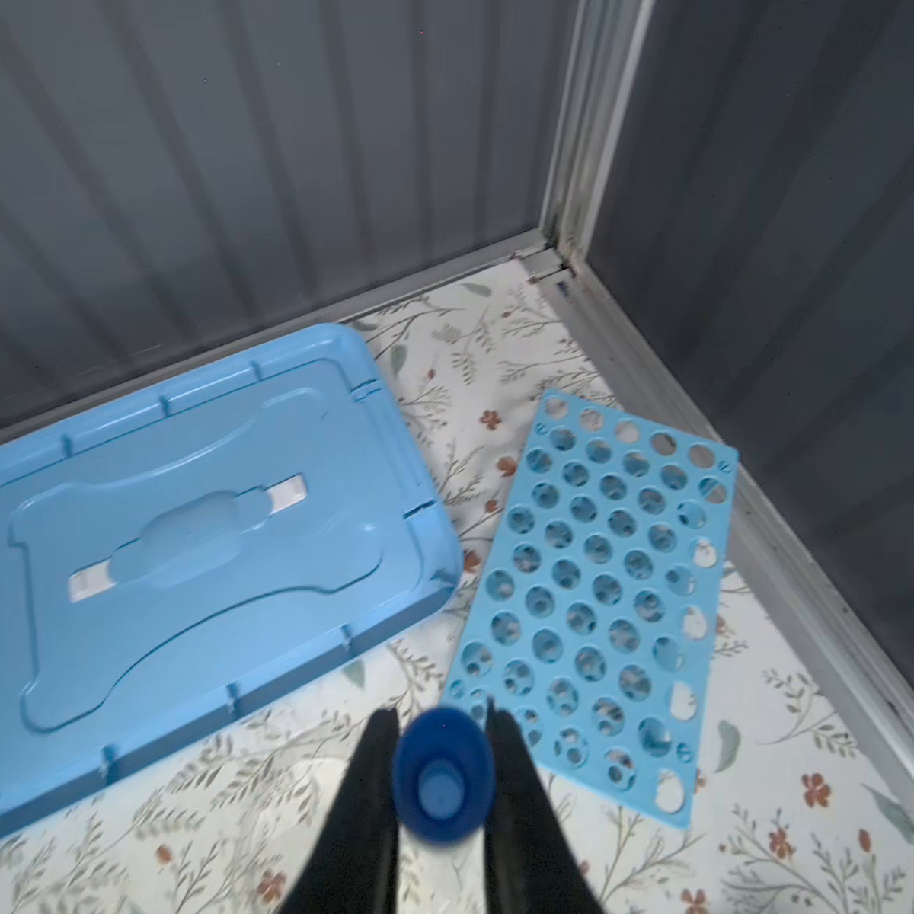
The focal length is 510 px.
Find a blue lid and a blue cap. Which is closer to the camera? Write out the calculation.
Blue lid: at (193, 544), depth ≈ 36.0 cm
Blue cap: at (442, 756), depth ≈ 7.5 cm
Comparison: 7.5 < 36.0
Closer to the camera: blue cap
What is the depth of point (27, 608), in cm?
34.1
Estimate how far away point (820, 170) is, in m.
0.287
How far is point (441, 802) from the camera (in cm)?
7.4
